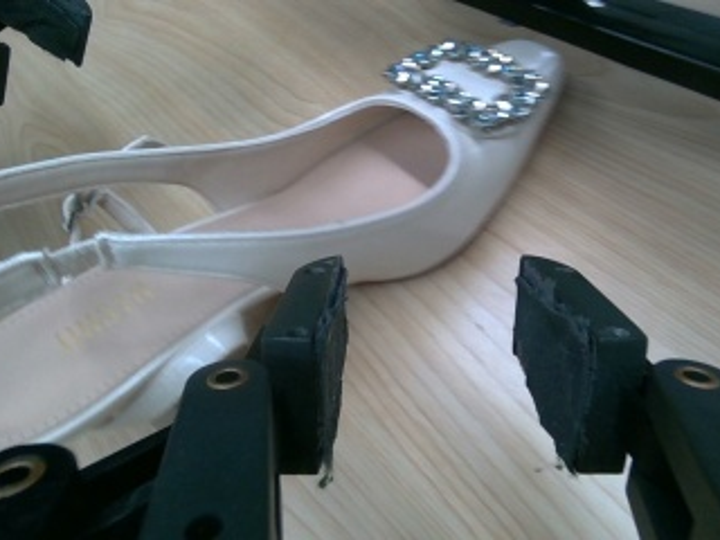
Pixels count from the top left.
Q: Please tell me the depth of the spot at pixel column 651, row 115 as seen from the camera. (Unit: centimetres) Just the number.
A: 19.3
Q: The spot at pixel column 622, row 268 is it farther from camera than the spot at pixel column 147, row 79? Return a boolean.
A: false
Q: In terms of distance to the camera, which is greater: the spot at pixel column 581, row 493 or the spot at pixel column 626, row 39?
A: spot at pixel column 626, row 39
